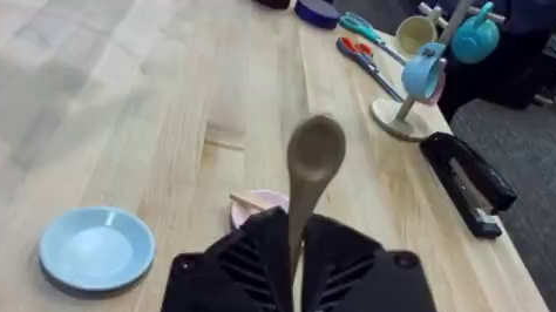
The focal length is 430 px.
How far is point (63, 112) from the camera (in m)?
0.431
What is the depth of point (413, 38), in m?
0.618
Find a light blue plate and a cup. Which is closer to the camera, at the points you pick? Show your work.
Light blue plate: pixel (96, 248), depth ≈ 32.6 cm
Cup: pixel (474, 41), depth ≈ 58.3 cm
Depths: 32.6 < 58.3
Answer: light blue plate
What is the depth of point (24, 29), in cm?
51.3
